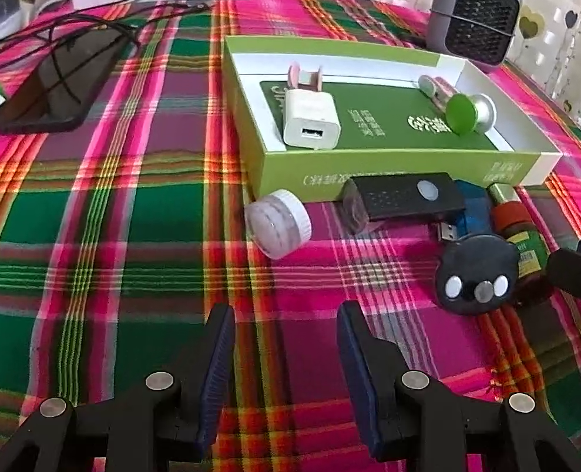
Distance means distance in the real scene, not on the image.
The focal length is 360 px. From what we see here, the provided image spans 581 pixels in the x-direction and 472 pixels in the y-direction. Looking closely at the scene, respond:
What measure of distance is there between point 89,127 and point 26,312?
13.3 centimetres

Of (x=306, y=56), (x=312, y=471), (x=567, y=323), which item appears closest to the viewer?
(x=312, y=471)

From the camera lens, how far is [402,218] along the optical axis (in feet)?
0.563

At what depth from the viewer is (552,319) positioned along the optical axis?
6.53 inches

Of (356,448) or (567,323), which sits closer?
(356,448)

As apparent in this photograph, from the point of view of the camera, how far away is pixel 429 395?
0.073m

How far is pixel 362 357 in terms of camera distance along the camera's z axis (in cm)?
8.9

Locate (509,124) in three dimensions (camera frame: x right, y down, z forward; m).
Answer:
(0.195, -0.096, 0.268)

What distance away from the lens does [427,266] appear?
0.578ft

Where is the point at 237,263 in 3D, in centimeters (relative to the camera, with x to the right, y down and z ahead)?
(-2.4, 1.2, 16.1)

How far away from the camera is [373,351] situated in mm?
91

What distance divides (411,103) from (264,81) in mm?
125

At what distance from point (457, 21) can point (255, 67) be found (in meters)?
0.254

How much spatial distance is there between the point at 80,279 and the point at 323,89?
0.220 metres

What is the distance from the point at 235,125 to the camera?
212mm

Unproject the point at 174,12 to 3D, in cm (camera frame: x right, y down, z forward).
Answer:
(-13.9, -26.8, 35.8)

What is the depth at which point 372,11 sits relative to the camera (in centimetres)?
47.2

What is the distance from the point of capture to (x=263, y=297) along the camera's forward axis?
152 mm

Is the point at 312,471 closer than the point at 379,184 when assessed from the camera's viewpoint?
Yes

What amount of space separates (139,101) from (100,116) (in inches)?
1.21

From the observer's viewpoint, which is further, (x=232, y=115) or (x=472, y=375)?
(x=232, y=115)

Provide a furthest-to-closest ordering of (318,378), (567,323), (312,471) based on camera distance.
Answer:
(567,323) → (318,378) → (312,471)

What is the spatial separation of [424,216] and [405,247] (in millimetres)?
19
